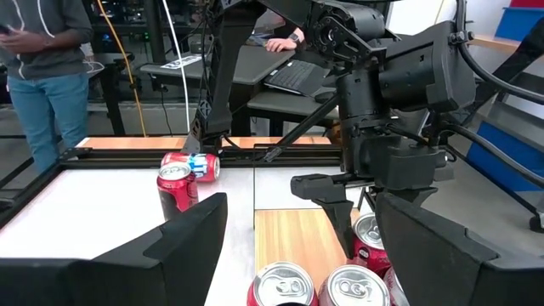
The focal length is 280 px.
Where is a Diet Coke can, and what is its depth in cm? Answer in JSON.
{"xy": [371, 258], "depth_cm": 32.3}
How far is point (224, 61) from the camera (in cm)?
52.4
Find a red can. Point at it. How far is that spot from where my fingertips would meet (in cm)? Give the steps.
Where the fingertips would meet: at (299, 203), depth ≈ 11.0 cm
Red can: at (176, 183), depth ≈ 45.7 cm
Forward = object depth - fingertip depth = 45.7 - 11.0 = 34.7 cm
Right of the fingertips ≈ -17.3 cm
Down from the fingertips ≈ 2.7 cm
Distance = √(forward² + right² + down²) = √(34.7² + (-17.3)² + 2.7²) = 38.9 cm
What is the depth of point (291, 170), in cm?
70.6
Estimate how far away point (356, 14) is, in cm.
28.6
